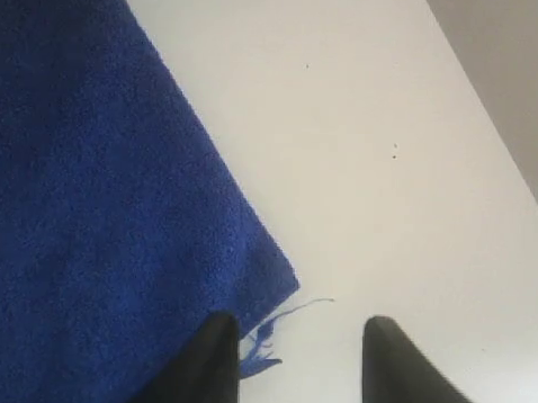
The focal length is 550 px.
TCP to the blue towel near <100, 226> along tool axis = 68 mm
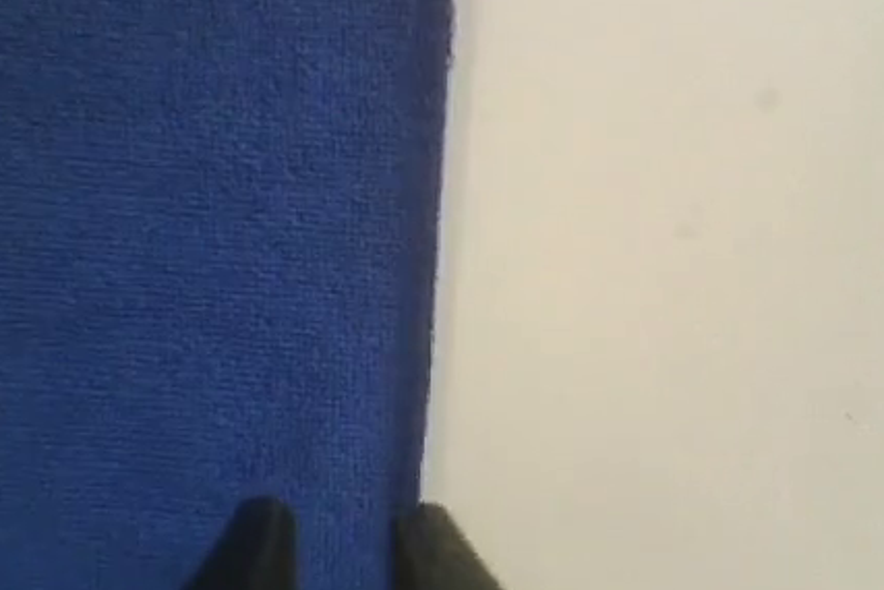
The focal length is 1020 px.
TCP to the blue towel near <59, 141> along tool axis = 52 mm
